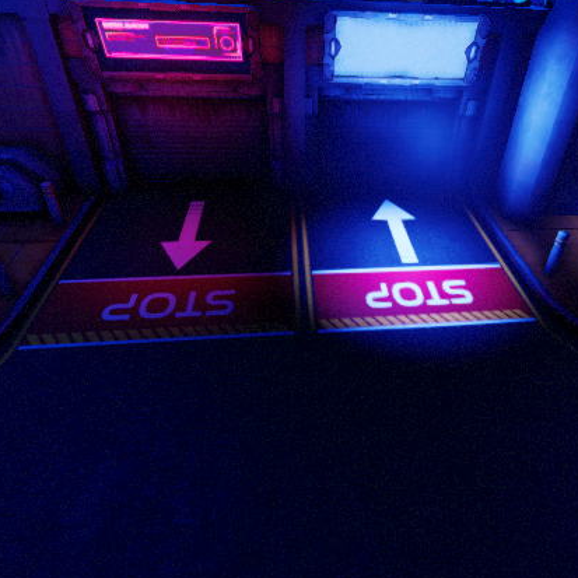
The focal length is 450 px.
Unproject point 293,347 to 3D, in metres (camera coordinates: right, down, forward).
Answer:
(0.13, 1.02, 8.20)

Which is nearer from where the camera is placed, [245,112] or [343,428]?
[343,428]

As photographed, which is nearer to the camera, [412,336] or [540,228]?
[412,336]

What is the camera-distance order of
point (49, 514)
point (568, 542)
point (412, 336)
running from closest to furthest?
point (568, 542)
point (49, 514)
point (412, 336)

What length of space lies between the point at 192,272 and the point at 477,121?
27.4ft

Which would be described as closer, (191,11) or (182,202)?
(191,11)

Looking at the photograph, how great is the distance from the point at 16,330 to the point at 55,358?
1.15 meters

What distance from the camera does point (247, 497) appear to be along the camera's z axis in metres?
6.28

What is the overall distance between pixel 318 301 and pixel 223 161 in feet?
18.9

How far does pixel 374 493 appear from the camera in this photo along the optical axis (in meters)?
6.18

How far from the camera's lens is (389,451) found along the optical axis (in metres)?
6.60

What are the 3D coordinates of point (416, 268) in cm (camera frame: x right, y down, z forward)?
(291, -49, 980)

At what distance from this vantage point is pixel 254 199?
12.3 m

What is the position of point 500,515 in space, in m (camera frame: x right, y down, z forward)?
(2.80, 2.96, 5.82)

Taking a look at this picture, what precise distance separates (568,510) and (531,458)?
2.51ft

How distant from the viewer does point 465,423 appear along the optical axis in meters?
6.85

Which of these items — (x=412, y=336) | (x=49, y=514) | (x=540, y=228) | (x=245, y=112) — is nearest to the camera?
(x=49, y=514)

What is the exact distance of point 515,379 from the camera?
7388mm

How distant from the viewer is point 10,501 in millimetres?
6500

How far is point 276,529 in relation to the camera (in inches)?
234

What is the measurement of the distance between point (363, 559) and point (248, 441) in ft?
7.22

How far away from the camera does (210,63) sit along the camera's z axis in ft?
33.0

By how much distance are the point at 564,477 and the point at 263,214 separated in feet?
28.0
